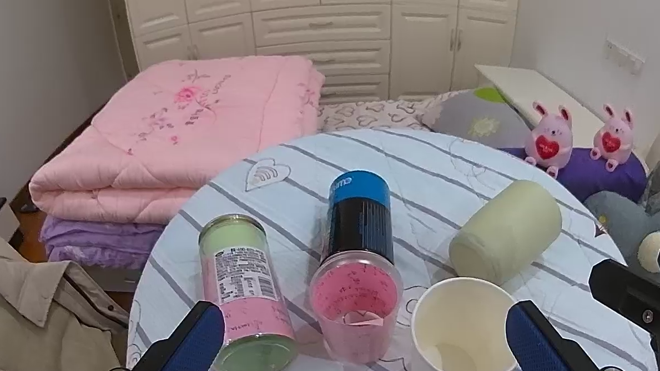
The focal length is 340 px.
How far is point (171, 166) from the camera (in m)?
0.77
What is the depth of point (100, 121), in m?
0.98
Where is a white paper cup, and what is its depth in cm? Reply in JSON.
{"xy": [458, 325], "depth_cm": 23.8}
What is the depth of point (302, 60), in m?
1.43
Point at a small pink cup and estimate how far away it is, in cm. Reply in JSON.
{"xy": [356, 287], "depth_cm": 27.1}
